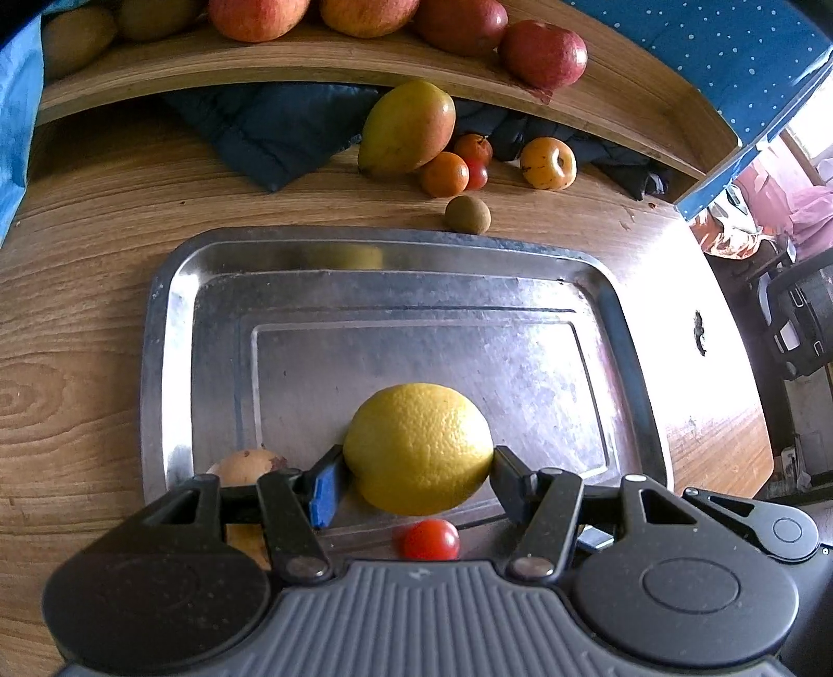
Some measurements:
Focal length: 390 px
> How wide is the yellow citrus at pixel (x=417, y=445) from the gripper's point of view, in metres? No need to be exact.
About 0.05 m
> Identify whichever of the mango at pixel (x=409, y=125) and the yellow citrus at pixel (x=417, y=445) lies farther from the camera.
The mango
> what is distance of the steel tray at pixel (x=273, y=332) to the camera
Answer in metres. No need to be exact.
About 0.18 m
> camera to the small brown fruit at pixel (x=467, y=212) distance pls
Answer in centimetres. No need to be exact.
About 23 cm
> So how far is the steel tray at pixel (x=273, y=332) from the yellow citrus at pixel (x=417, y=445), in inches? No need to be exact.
About 4 in
